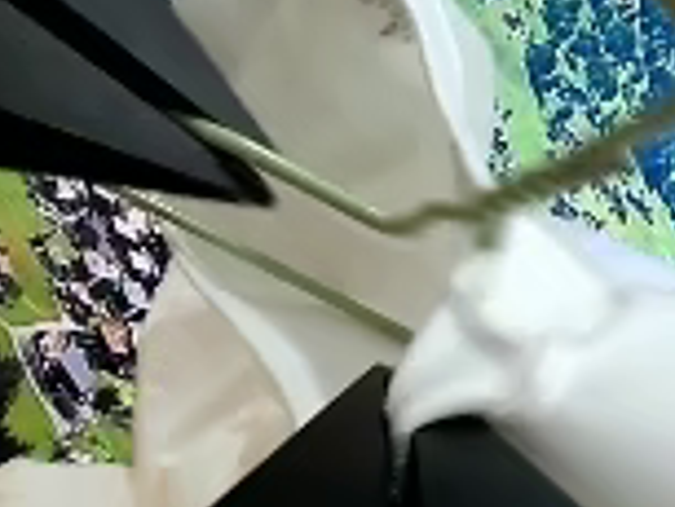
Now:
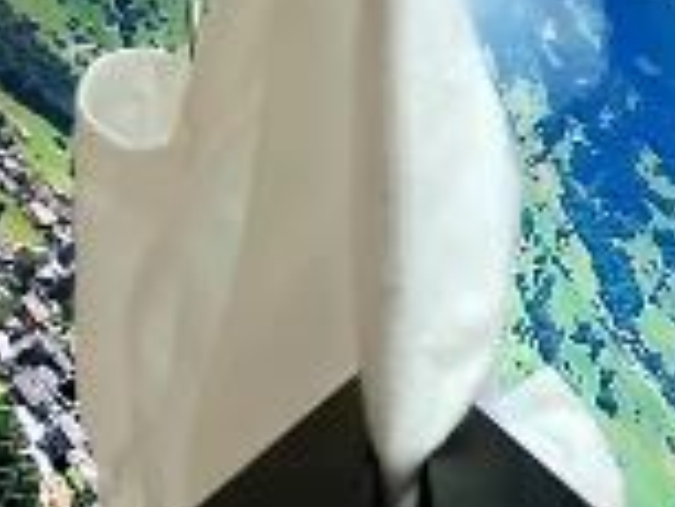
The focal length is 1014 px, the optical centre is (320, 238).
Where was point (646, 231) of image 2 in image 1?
out of view
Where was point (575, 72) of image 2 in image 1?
out of view
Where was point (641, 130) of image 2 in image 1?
out of view
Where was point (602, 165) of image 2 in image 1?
out of view
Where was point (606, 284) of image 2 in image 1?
out of view
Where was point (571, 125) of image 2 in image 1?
out of view
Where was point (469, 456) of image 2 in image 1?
on the gripper
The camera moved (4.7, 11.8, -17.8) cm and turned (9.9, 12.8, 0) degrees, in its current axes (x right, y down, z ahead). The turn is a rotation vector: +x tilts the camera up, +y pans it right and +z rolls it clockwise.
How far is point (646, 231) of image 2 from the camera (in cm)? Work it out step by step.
Same point in image 1: out of view, so can't triangulate
Depth ≈ 60.7 cm
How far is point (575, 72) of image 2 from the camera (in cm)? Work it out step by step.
Same point in image 1: out of view, so can't triangulate
Depth ≈ 64.5 cm
